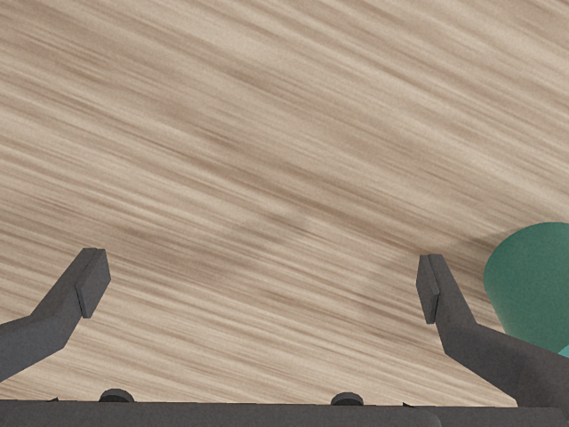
(1) Pixel (374, 245) — depth? Use inches. Tell me briefly.
Solution: The range from the camera to pixel (374, 245) is 7.1 inches.
(2) Length of the straight line joining pixel (374, 245) and pixel (268, 382)? Use inches. Tell me briefly.
Solution: The estimated distance from pixel (268, 382) to pixel (374, 245) is 2.9 inches.
(3) Pixel (228, 245) or pixel (268, 382), farther from camera? Tell me briefly.
Solution: When pixel (228, 245) and pixel (268, 382) are compared by camera distance, the farther is pixel (268, 382).
(4) How far does pixel (196, 309) lie from the point of view of this shot? Use inches. Tell me briefly.
Solution: Relative to the camera, pixel (196, 309) sits at a depth of 7.7 inches.
(5) From the camera, how far is pixel (308, 402)? Use inches. Tell me briefly.
Solution: The depth of pixel (308, 402) is 8.6 inches.
(6) How far back from the lens is pixel (106, 325)? Use inches. Tell me briefly.
Solution: Relative to the camera, pixel (106, 325) sits at a depth of 7.9 inches.
(7) Estimate depth: pixel (400, 390). Use inches. Tell me briefly.
Solution: From the lens, pixel (400, 390) is about 8.4 inches away.
(8) Length of the straight line joining pixel (196, 309) and pixel (228, 245)? Use inches. Tell me briefly.
Solution: A string stretched from pixel (196, 309) to pixel (228, 245) would measure 1.2 inches.
